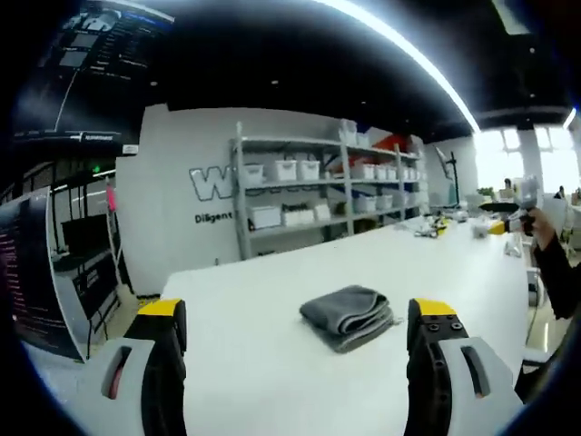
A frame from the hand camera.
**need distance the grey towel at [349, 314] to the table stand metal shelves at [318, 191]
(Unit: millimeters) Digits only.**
3037

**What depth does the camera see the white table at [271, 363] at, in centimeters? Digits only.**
31.3

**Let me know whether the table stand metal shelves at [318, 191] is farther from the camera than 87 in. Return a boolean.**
true

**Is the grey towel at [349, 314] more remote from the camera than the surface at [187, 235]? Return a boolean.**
false

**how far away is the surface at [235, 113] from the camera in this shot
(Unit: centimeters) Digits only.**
260.9

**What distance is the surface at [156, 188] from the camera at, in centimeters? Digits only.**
205.2

